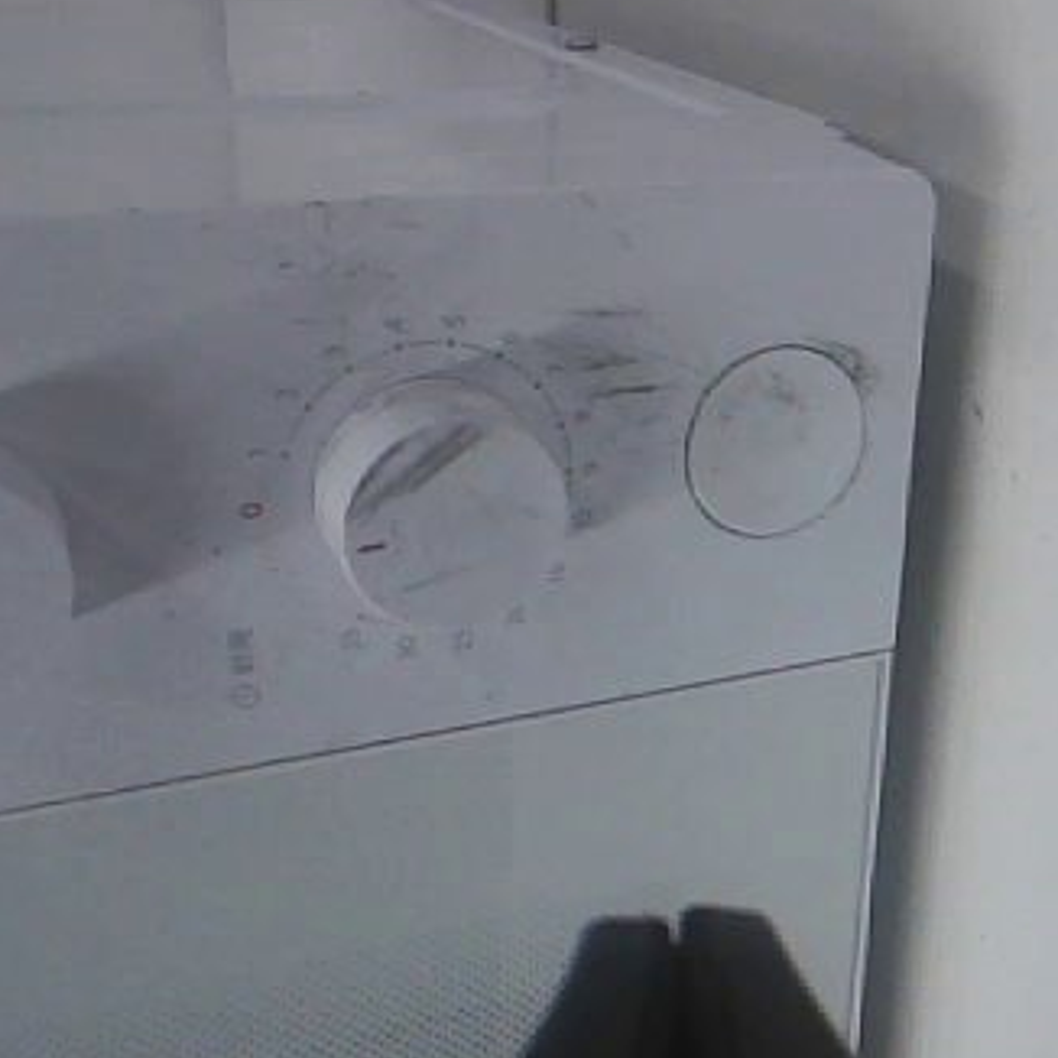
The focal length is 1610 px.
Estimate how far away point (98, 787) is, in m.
0.264
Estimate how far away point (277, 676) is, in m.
0.268
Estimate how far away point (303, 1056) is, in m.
0.301
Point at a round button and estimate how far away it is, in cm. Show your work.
Location: (780, 423)
Opposite edges: (777, 348), (777, 533)
Apparent size = 533 - 348 = 185 px
Physical size: about 3.4 cm
Distance from the camera = focal length * physical size / apparent size = 1610 * 3.4 / 185 = 29.6 cm
